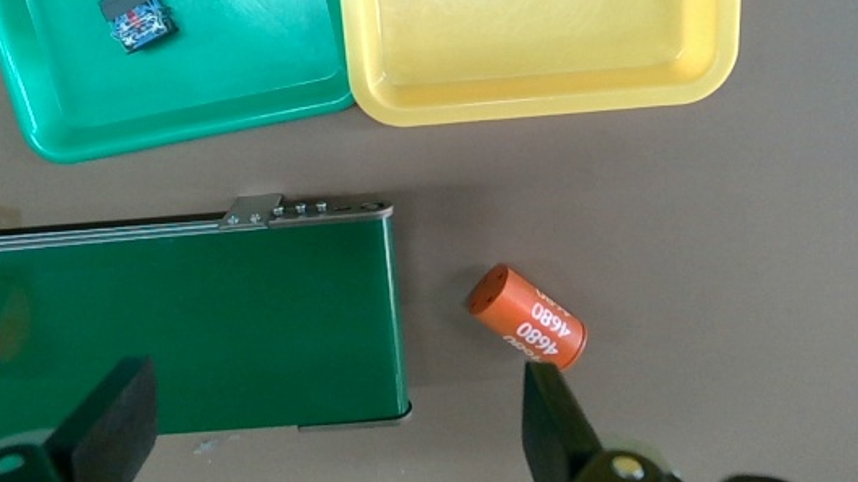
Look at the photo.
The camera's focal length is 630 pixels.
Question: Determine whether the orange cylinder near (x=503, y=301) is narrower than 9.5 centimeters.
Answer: yep

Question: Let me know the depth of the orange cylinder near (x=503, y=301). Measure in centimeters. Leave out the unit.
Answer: 45.5

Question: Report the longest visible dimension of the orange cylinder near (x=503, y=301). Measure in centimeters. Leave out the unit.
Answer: 9.0

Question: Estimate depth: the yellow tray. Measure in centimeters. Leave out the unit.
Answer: 44.6

